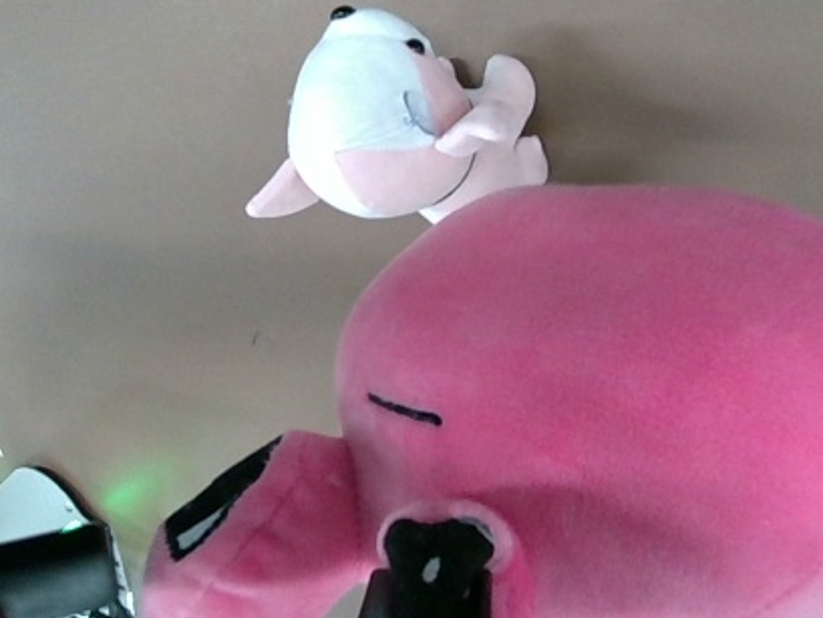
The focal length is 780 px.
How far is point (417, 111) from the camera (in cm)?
40.3
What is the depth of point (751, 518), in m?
0.167
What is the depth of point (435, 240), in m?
0.214
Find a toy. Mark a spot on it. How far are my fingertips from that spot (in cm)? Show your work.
Where the fingertips would meet: pixel (430, 610), depth ≈ 16.4 cm
Toy: pixel (389, 141), depth ≈ 40.1 cm
Ahead = object depth - fingertip depth = 40.1 - 16.4 = 23.7 cm
Right of the fingertips ≈ -3.7 cm
Down from the fingertips ≈ -15.5 cm
Total distance = sqrt(ahead^2 + right^2 + down^2) = sqrt(23.7^2 + (-3.7)^2 + (-15.5)^2) = 28.6 cm
